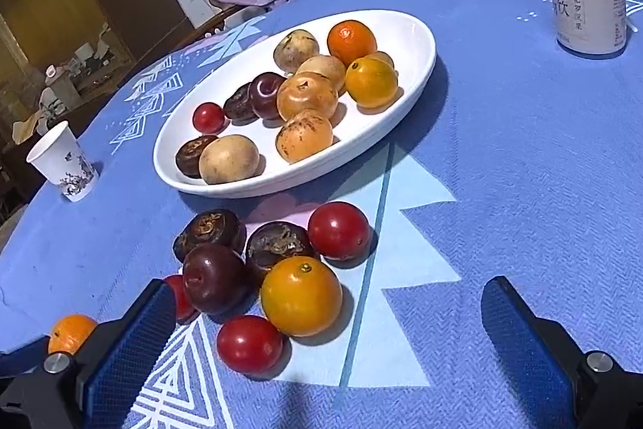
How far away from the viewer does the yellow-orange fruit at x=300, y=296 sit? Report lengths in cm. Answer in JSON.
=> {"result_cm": 16.1}
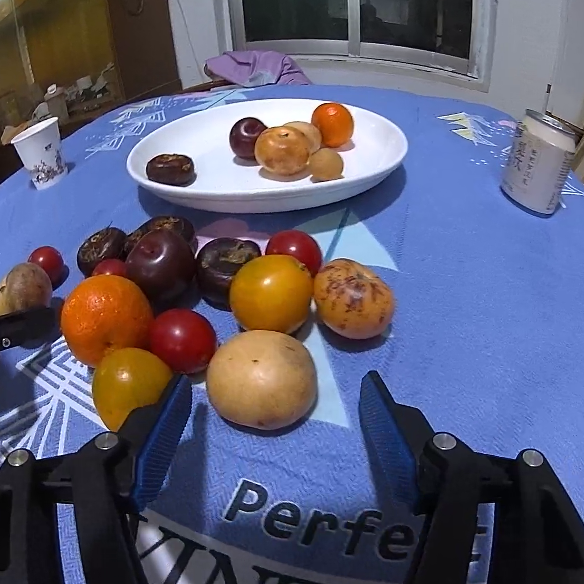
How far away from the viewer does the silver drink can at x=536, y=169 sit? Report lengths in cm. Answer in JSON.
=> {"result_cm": 20.2}
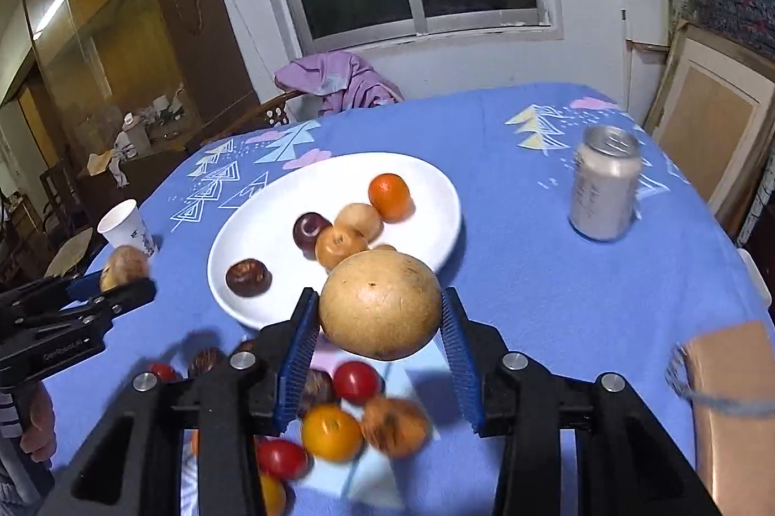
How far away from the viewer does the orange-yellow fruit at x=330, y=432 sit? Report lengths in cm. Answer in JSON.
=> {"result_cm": 16.5}
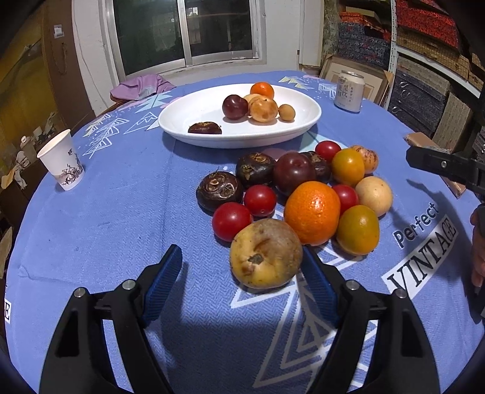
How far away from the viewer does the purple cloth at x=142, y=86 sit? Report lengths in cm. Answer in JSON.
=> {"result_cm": 82.2}
